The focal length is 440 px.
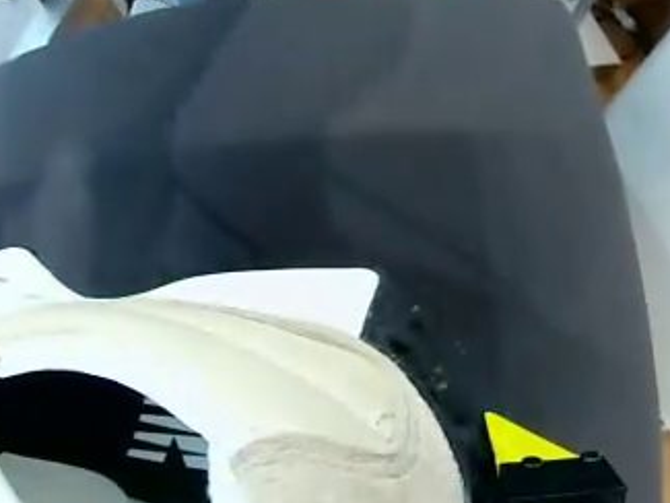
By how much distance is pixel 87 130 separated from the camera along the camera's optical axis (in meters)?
0.581

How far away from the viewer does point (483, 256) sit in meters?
0.479

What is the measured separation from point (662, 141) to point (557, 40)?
0.677m

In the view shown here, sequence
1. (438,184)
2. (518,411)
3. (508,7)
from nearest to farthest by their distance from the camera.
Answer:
1. (518,411)
2. (438,184)
3. (508,7)

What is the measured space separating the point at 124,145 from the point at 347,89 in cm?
32.6

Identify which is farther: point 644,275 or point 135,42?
point 644,275

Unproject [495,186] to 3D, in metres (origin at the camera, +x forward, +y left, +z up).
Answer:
(0.500, -0.193, 0.080)

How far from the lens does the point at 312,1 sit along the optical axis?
0.604 m

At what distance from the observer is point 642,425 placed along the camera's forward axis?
402 millimetres

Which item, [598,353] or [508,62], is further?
[508,62]

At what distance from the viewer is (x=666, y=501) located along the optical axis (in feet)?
3.116

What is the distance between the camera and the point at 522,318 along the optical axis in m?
0.455

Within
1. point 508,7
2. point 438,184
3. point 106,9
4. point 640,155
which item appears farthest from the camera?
point 106,9

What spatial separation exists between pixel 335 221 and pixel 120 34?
0.533m

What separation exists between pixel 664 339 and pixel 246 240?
115.0 centimetres

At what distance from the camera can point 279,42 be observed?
1.920 feet

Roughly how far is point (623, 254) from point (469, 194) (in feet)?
0.708

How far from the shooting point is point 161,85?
1.920ft

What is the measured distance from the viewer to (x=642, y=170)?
41.25 inches

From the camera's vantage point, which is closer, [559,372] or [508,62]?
[559,372]

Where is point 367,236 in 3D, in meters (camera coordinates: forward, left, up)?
(0.497, -0.037, 0.017)

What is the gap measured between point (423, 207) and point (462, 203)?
47 mm

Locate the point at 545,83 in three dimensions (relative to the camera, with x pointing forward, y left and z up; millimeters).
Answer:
(534, -287, 243)
